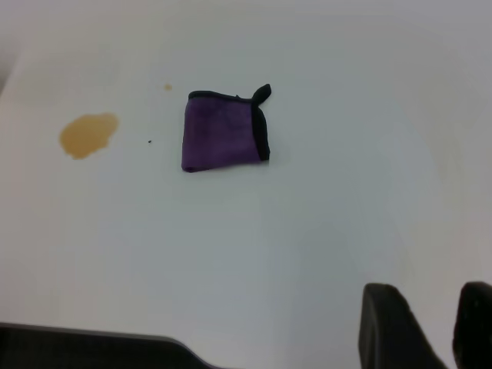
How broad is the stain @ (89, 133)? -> approximately 7.7 centimeters
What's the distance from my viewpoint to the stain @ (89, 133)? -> approximately 60.1 centimeters
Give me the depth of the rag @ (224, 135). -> approximately 57.3 centimeters
